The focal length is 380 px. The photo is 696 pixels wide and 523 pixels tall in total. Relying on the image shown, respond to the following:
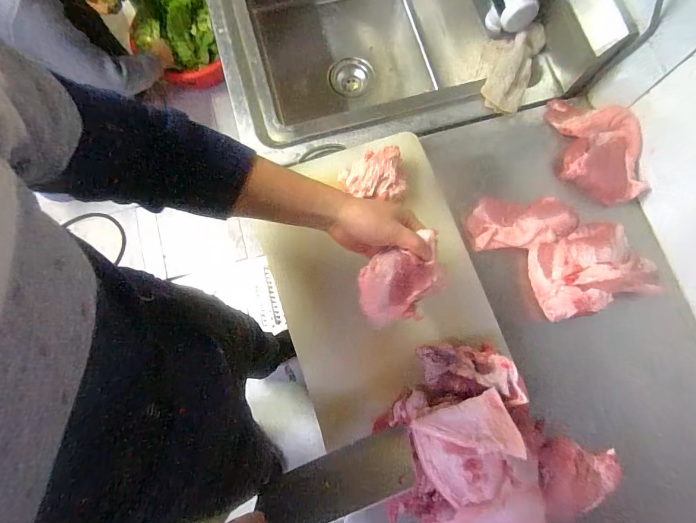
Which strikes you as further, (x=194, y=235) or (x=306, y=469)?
(x=194, y=235)

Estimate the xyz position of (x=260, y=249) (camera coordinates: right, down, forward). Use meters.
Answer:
(-0.309, -0.042, 1.340)

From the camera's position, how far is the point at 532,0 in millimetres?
599

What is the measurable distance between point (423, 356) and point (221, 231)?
99.1 centimetres

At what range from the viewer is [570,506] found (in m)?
0.495

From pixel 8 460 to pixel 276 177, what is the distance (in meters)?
0.312

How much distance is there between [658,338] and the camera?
22.24 inches

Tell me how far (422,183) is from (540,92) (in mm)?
289

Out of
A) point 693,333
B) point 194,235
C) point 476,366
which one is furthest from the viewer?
point 194,235

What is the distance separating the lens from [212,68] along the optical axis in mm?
1342

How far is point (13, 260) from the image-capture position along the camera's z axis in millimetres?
199

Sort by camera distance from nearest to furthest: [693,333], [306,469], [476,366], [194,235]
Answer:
1. [306,469]
2. [476,366]
3. [693,333]
4. [194,235]

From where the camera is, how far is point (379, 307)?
426mm

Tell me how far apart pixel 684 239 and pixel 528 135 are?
32.0 centimetres

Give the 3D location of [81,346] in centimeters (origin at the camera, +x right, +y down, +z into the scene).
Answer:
(-16.4, 5.3, 23.4)

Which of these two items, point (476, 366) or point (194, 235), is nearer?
point (476, 366)

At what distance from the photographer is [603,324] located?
1.938 feet

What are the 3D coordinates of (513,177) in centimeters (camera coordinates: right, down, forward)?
(27.2, -13.7, 62.4)

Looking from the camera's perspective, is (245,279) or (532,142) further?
(245,279)

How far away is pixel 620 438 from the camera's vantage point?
56.0 cm

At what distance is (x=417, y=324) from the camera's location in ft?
1.796

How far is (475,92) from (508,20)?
0.404 ft

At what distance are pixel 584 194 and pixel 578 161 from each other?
5.3 centimetres
